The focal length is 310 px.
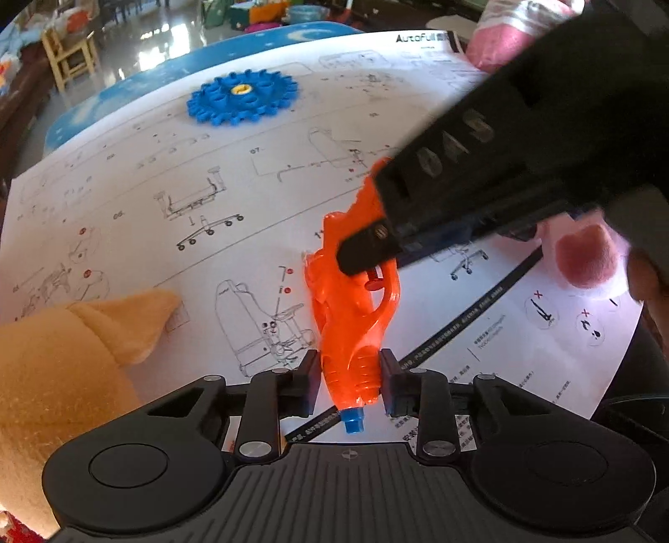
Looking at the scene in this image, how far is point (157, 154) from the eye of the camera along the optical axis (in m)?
0.238

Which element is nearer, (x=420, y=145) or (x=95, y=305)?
(x=420, y=145)

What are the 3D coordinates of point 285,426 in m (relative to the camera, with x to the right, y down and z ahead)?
(-0.033, 0.075, 0.152)

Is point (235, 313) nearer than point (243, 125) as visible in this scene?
Yes

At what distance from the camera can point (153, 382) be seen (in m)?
0.152

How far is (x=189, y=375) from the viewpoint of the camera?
0.519 ft

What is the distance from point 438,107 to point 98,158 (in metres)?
0.394

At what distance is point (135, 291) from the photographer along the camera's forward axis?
176mm

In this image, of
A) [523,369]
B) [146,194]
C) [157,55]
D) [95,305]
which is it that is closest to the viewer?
[95,305]

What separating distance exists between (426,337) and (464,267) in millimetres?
64

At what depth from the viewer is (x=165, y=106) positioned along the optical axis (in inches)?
10.99

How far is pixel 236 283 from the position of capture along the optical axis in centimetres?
18.9

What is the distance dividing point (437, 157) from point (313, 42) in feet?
1.432

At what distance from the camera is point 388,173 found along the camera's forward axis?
0.237ft

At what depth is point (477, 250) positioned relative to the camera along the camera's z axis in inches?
8.83

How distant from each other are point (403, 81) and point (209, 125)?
25.4cm

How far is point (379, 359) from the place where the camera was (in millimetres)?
128

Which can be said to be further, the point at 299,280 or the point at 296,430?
the point at 299,280

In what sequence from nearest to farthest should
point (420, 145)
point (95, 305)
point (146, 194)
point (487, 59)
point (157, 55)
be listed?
point (420, 145), point (95, 305), point (146, 194), point (487, 59), point (157, 55)

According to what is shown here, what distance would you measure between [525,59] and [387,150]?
0.241 metres

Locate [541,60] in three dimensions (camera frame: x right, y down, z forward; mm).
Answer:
(35, -41, 37)

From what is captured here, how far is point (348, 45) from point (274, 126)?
0.803ft

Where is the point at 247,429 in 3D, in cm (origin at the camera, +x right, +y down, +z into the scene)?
(-2.5, 3.6, 6.9)
